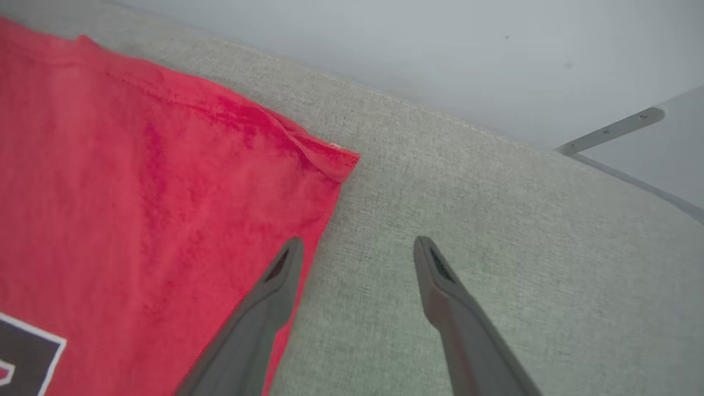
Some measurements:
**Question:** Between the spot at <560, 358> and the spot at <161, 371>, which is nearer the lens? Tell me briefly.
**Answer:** the spot at <161, 371>

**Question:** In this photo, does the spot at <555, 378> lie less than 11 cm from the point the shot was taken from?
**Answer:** No

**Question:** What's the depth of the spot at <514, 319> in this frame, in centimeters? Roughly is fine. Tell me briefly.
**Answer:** 17 cm, roughly.

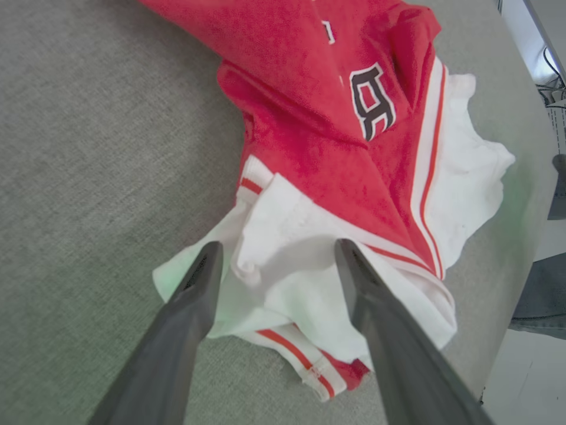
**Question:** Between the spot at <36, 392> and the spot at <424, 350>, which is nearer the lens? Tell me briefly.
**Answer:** the spot at <424, 350>

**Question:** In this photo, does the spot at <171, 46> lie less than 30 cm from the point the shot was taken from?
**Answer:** Yes

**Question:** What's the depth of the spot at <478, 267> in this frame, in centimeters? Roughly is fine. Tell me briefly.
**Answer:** 27 cm, roughly.

